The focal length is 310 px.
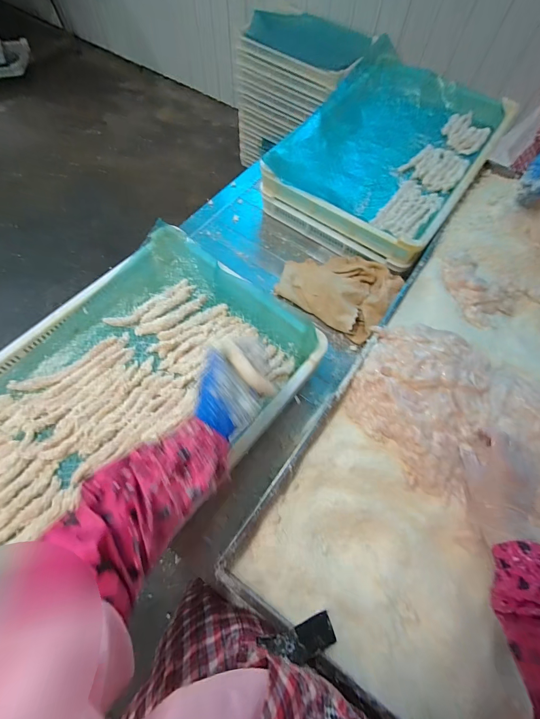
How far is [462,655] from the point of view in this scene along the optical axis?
40.3 centimetres

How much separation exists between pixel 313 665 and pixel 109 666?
25.4 centimetres

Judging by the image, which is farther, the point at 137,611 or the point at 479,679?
the point at 137,611

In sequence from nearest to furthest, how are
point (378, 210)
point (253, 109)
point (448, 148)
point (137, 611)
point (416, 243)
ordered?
point (416, 243)
point (378, 210)
point (448, 148)
point (137, 611)
point (253, 109)

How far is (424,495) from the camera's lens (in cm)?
46.5

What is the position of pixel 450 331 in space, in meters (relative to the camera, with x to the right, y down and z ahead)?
(0.329, -0.051, 0.565)

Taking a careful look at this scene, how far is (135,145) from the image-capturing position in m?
2.238

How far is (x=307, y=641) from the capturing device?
377mm

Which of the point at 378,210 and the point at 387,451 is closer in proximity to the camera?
the point at 387,451

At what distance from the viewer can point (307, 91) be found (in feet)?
5.118

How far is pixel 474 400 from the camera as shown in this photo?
494mm

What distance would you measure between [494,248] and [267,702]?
31.96 inches

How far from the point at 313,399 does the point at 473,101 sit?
0.932 m

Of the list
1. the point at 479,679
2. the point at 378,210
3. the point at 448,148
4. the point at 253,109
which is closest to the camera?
the point at 479,679

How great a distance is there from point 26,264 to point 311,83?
1813mm

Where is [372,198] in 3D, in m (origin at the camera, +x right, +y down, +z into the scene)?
(0.236, -0.370, 0.711)

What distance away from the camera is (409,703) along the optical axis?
0.364 metres

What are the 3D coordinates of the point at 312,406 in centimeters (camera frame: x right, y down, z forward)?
(8.0, 8.8, 58.1)

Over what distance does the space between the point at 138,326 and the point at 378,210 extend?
566 mm

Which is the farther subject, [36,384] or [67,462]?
[36,384]

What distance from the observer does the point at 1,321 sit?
167.1 centimetres

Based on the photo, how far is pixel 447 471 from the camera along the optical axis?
46.5 centimetres

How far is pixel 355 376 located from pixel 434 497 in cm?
21.3
